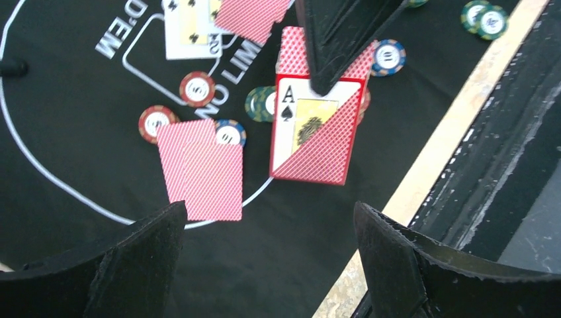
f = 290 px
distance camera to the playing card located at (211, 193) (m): 0.320
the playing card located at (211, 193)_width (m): 0.065
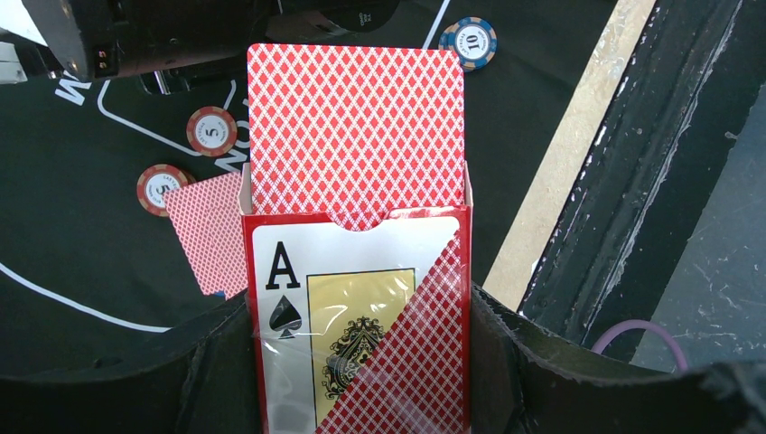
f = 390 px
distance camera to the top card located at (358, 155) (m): 0.112
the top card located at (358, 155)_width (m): 0.062
